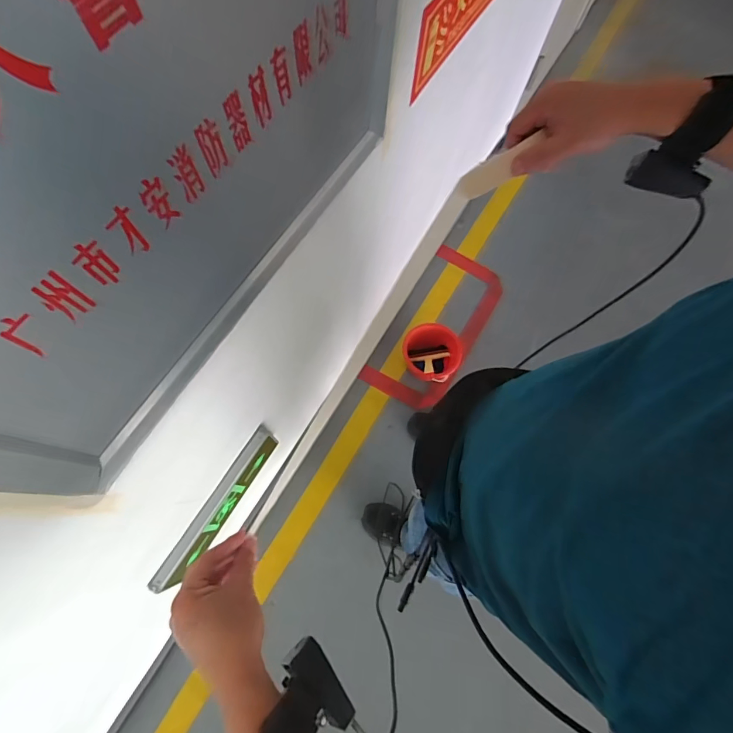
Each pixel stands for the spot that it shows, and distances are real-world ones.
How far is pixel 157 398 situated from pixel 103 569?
1.34 meters

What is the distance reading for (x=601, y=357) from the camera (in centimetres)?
34.6

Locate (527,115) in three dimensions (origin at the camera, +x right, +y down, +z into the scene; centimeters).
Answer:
(15.8, -24.6, 41.3)

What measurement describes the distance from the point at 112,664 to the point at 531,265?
209.9 cm

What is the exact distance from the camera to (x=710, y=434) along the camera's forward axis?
21.6cm

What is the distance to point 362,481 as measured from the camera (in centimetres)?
145.2

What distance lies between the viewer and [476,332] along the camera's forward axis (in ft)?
6.21

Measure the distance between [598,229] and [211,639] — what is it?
5.997 feet

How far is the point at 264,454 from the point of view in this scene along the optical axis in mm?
933

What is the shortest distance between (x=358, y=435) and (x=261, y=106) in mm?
1279

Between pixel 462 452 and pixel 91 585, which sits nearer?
pixel 462 452

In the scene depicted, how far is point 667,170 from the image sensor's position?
1.397 feet

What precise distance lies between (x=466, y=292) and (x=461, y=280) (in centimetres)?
5.9

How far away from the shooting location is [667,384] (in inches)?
10.25

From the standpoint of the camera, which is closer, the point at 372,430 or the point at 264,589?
the point at 264,589

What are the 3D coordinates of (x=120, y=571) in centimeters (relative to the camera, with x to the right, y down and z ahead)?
(-85.9, 71.5, 147.5)

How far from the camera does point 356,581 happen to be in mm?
1313

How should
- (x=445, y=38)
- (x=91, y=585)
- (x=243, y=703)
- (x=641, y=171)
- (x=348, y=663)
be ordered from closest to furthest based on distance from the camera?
(x=243, y=703) → (x=641, y=171) → (x=445, y=38) → (x=348, y=663) → (x=91, y=585)

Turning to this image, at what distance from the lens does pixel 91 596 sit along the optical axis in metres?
1.40

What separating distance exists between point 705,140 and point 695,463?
0.35m

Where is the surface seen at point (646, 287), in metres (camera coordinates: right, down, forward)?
(0.884, -0.249, 1.334)

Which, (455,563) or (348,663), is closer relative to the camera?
(455,563)

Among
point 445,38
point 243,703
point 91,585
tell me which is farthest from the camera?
point 91,585
